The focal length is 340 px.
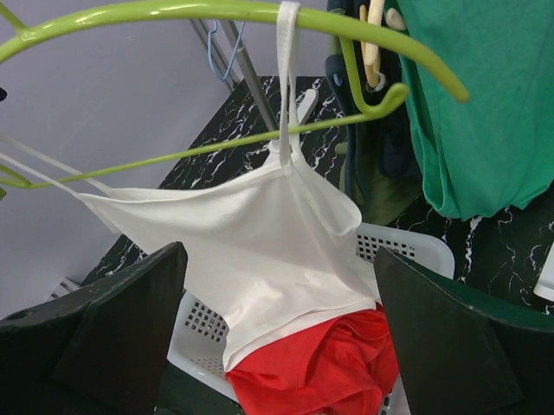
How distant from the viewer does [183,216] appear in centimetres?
30.8

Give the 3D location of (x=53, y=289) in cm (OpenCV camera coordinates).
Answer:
(-53.6, 18.4, 79.1)

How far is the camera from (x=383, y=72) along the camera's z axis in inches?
11.79

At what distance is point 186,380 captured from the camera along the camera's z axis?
54.4 centimetres

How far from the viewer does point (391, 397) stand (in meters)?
0.41

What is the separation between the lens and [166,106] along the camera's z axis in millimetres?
919

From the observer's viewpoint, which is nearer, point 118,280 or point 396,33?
point 118,280

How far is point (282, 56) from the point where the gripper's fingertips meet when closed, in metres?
0.10

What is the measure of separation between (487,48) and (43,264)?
2.968 feet

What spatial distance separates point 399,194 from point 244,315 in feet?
1.06

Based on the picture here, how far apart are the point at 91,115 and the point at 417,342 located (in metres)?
0.86

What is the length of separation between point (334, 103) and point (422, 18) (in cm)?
56.0

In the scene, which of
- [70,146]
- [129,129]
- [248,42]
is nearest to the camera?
[70,146]

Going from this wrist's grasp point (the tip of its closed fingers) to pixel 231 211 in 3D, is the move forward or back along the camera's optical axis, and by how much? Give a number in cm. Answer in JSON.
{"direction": "forward", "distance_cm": 14.5}

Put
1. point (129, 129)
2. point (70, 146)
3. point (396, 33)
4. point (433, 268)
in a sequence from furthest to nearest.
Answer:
point (129, 129) > point (70, 146) > point (433, 268) > point (396, 33)

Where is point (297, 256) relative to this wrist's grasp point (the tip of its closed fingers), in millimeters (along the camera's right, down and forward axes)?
(21, 31, 230)

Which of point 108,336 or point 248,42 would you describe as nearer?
point 108,336

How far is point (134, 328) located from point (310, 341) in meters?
0.32

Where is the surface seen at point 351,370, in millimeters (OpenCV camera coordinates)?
(83, 187, 395)

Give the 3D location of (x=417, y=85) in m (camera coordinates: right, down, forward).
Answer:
(0.127, -0.117, 0.313)

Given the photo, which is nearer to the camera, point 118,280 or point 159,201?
point 118,280

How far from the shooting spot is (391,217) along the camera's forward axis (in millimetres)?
567

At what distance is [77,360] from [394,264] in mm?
101

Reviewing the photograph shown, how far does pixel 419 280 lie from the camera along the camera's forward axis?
102 mm

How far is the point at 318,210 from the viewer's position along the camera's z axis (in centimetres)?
28.1

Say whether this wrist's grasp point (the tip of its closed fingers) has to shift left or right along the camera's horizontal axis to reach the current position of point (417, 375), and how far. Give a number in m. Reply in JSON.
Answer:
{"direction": "right", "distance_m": 0.044}

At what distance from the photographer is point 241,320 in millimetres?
452
